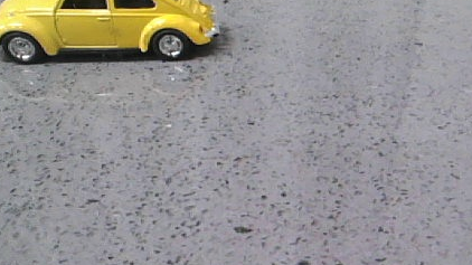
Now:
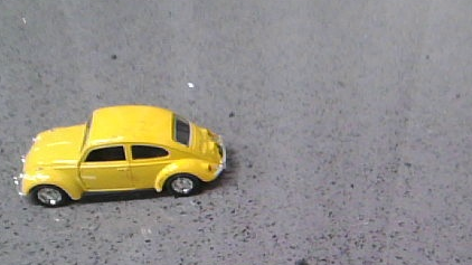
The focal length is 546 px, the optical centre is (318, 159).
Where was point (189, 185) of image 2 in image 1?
[178, 46]
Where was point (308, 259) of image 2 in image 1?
[310, 114]
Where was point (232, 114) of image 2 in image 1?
[226, 1]
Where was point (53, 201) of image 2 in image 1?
[25, 56]
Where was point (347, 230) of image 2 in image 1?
[353, 92]
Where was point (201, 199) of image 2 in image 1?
[191, 63]
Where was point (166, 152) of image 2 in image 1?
[152, 3]
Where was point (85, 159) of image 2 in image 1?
[61, 5]
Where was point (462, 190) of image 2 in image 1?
out of view
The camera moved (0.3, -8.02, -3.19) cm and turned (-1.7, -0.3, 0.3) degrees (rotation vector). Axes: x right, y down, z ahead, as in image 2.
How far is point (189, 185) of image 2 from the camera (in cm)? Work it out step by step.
In image 1: (178, 46)
Lens distortion: small
Without the rotation = (178, 46) rotated by (1.7, 0.3, -0.3) degrees = (179, 30)
Parallax in y = 30 − 185 = -155 px
Pixels from centre = 30 − 159 = -129 px
Depth = (focal length × move down − pixels from centre × move ahead) / parallax = (546 × (-8.02) − (-129) × (-3.19)) / (-155) = (-4378.92 − 411.51) / (-155) = -4790.43 / (-155) = 30.9 cm
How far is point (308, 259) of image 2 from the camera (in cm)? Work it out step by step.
In image 1: (310, 114)
Lens distortion: small
Without the rotation = (310, 114) rotated by (1.7, 0.3, -0.3) degrees = (313, 98)
Parallax in y = 98 − 259 = -161 px
Pixels from centre = 98 − 159 = -61 px
Depth = (focal length × move down − pixels from centre × move ahead) / parallax = (546 × (-8.02) − (-61) × (-3.19)) / (-161) = (-4378.92 − 194.59) / (-161) = -4573.51 / (-161) = 28.4 cm
